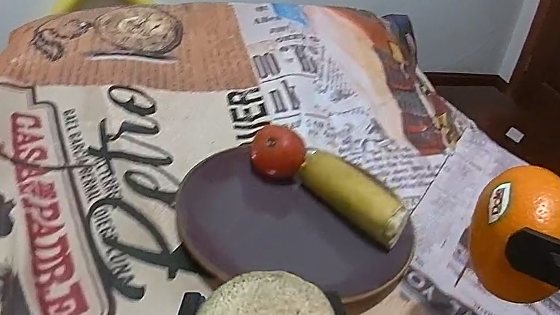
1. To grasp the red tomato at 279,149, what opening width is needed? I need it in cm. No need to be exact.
5 cm
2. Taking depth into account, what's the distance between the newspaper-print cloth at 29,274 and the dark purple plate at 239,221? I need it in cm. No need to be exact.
17 cm
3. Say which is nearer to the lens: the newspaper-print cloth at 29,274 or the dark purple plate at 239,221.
The newspaper-print cloth
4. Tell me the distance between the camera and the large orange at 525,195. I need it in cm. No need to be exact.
15 cm
